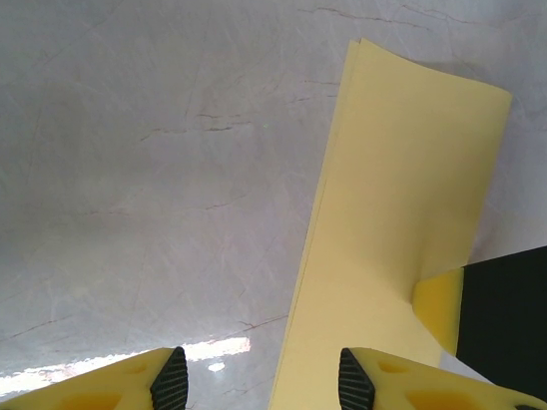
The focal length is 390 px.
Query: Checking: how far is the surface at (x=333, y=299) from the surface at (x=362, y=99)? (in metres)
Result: about 0.090 metres
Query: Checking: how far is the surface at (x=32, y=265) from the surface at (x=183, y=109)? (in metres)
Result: about 0.067 metres
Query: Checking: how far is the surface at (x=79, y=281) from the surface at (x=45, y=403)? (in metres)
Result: about 0.064 metres
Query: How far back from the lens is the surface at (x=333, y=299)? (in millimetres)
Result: about 180 millimetres
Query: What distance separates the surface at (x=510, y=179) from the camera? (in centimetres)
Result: about 24.2 centimetres
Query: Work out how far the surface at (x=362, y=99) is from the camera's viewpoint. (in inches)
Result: about 6.7 inches
